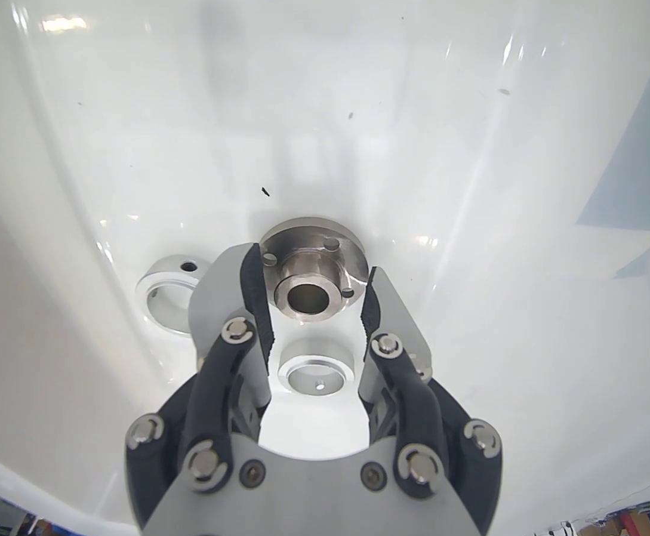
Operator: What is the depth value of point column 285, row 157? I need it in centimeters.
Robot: approx. 11.4 cm
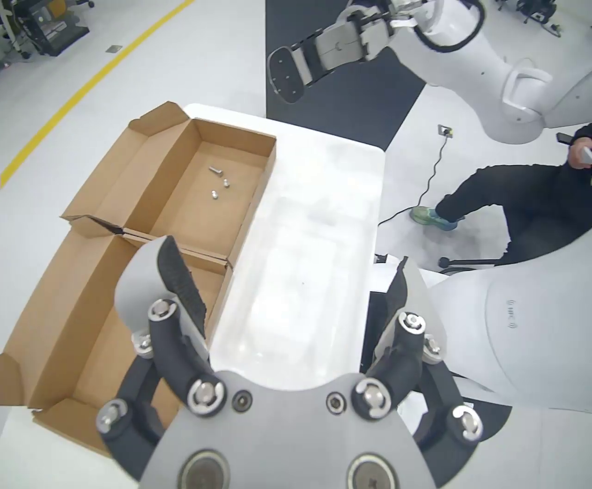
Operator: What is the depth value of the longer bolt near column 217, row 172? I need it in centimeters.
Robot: approx. 53.8 cm
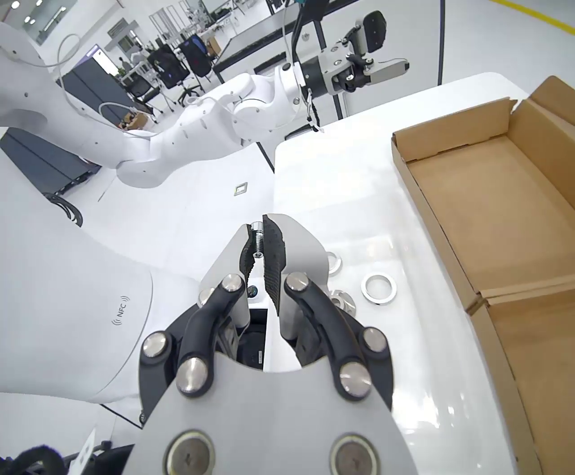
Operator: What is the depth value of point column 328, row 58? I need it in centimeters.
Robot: approx. 31.5 cm
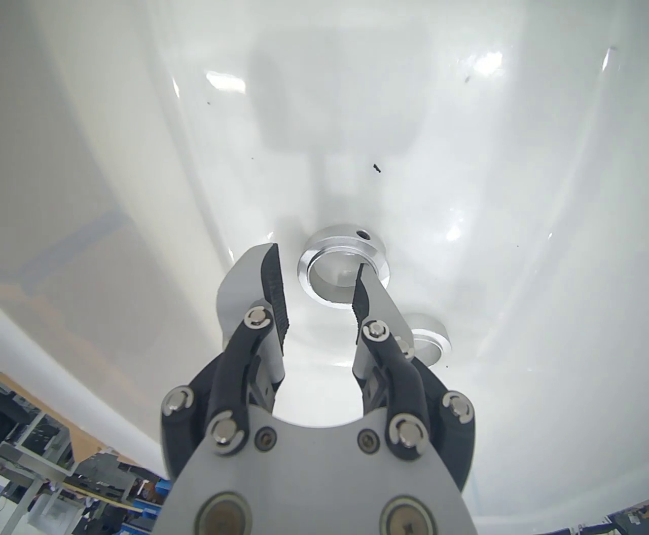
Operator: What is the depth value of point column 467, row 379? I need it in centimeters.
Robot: approx. 19.5 cm
